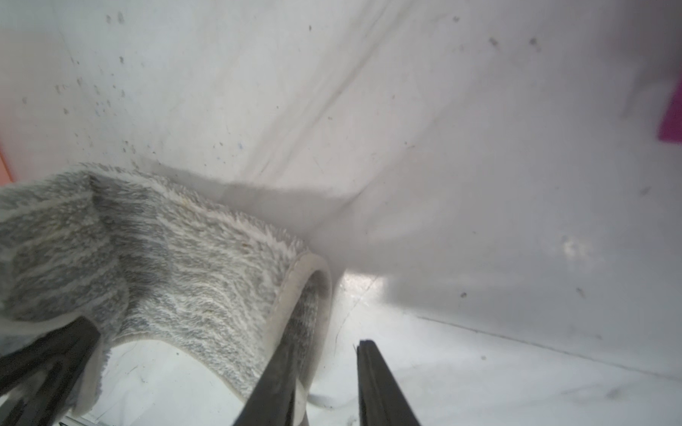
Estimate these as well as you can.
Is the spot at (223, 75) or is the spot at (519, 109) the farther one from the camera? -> The spot at (223, 75)
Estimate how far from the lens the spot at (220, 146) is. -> 11.8 centimetres
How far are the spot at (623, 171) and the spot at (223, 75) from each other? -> 13.8 centimetres
